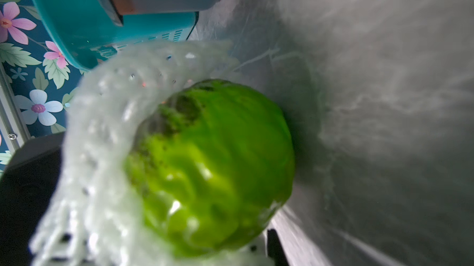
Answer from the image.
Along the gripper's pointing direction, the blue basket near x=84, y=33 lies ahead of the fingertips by 3.4 in.
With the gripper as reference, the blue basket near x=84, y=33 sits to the left.
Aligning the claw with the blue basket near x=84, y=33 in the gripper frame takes 5.0 in left and 3.7 in up.
